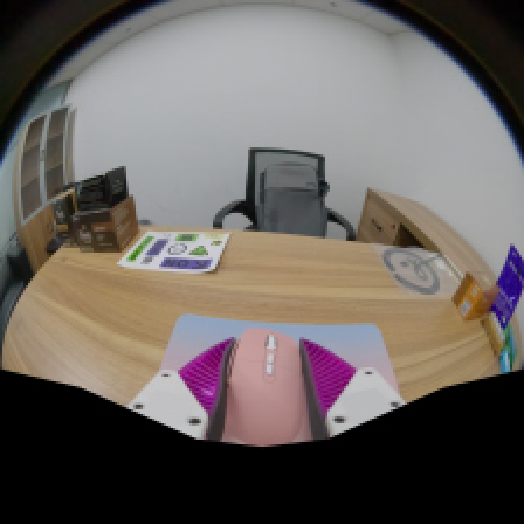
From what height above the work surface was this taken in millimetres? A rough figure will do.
200 millimeters.
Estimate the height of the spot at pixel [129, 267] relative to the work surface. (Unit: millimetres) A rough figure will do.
0 millimeters.
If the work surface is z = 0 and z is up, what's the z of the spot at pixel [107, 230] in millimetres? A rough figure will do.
53 millimeters.
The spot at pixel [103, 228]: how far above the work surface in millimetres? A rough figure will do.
59 millimeters.
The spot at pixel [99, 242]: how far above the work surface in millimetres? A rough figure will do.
26 millimeters.
